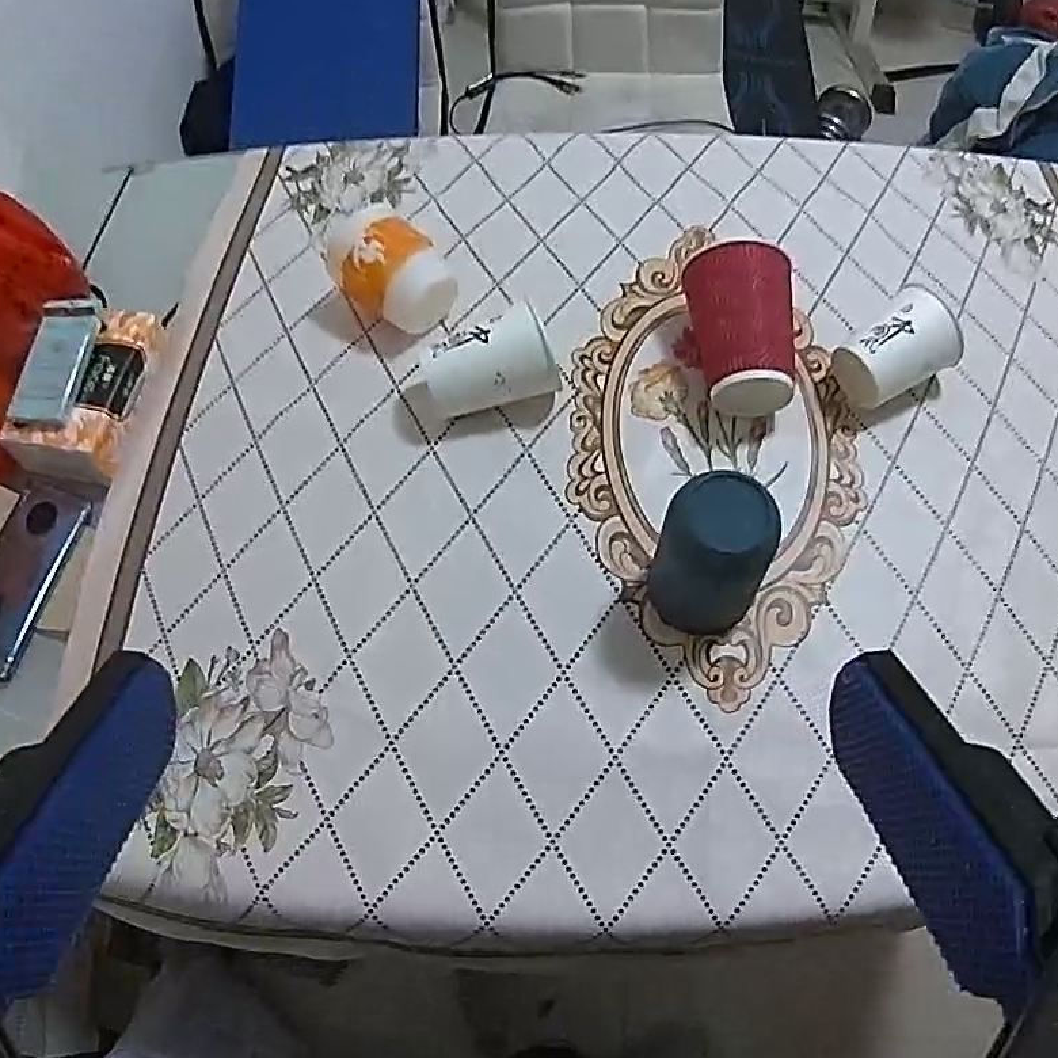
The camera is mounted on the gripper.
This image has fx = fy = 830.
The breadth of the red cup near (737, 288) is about 0.074 meters.
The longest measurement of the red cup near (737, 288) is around 0.131 meters.
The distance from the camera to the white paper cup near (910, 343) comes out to 0.564 meters.
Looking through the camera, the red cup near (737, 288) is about 0.584 meters away.
